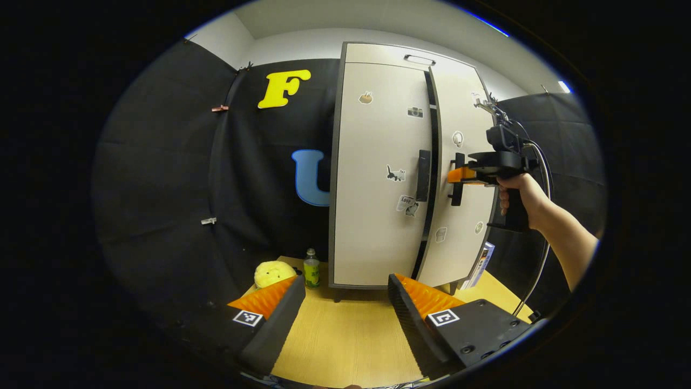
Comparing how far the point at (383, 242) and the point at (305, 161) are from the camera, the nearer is the point at (383, 242).
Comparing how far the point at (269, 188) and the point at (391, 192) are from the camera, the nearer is the point at (391, 192).
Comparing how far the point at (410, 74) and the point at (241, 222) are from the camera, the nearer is the point at (410, 74).
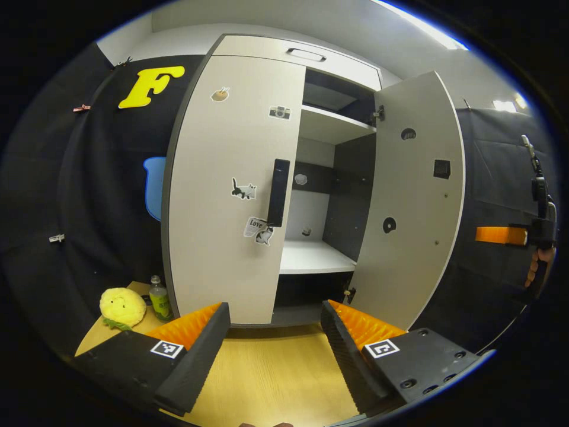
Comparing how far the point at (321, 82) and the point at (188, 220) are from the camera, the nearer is the point at (188, 220).
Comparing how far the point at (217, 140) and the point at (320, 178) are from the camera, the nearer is the point at (217, 140).
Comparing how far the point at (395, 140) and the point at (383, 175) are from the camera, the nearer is the point at (395, 140).
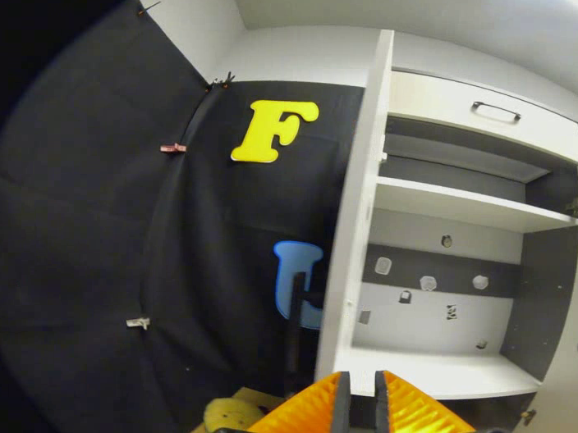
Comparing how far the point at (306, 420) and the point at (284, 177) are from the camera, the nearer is the point at (306, 420).
